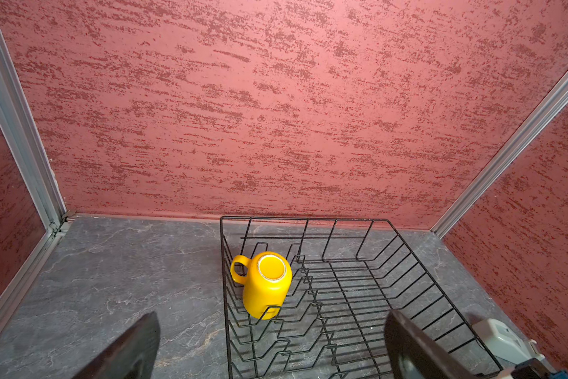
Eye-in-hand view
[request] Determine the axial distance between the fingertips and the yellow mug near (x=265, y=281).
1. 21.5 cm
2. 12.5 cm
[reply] 1
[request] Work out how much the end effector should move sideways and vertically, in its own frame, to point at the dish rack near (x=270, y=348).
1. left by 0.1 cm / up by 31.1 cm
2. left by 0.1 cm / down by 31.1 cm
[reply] 2
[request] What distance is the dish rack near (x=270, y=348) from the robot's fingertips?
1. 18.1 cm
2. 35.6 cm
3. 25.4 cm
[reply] 2
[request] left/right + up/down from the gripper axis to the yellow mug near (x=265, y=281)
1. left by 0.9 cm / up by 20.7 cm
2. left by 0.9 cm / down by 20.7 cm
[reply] 2
